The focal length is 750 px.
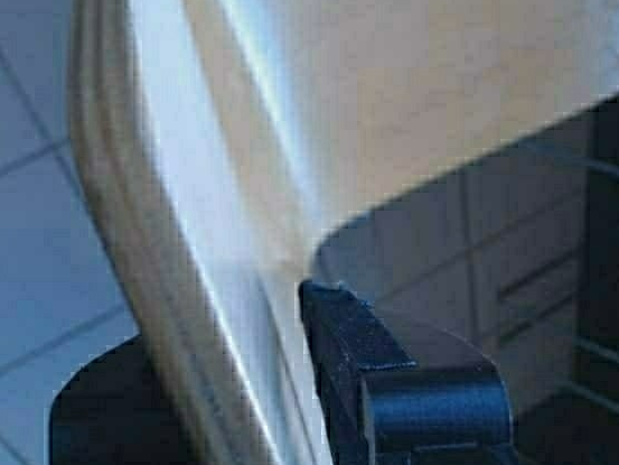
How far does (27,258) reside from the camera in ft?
3.08

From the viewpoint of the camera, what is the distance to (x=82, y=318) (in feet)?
3.38

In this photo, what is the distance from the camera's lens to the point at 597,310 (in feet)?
5.45

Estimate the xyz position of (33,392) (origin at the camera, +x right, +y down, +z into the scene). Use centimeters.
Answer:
(-39.5, 22.9, 106.3)

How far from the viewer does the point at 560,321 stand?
1.64 m

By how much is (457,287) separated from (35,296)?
0.76 m

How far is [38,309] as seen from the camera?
0.99 meters

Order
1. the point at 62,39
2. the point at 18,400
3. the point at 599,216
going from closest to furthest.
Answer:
1. the point at 62,39
2. the point at 18,400
3. the point at 599,216

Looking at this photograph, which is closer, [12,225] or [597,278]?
[12,225]

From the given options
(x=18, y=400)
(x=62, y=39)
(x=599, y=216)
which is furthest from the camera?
(x=599, y=216)

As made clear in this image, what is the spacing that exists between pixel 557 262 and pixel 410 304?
0.36 m

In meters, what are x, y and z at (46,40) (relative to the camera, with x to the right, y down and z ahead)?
(-0.277, -0.201, 0.800)

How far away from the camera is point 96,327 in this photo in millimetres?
1052

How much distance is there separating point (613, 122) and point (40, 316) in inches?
38.13

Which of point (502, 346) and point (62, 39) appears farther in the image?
point (502, 346)

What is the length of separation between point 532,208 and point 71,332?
0.79 metres

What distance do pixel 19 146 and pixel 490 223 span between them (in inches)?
30.79

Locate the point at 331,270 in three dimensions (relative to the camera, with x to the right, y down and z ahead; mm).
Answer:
(36, 61, 1195)

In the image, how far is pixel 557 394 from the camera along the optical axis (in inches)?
69.96

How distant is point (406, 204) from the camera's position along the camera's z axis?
1183 millimetres

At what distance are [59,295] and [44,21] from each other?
369mm

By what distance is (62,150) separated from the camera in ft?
2.87
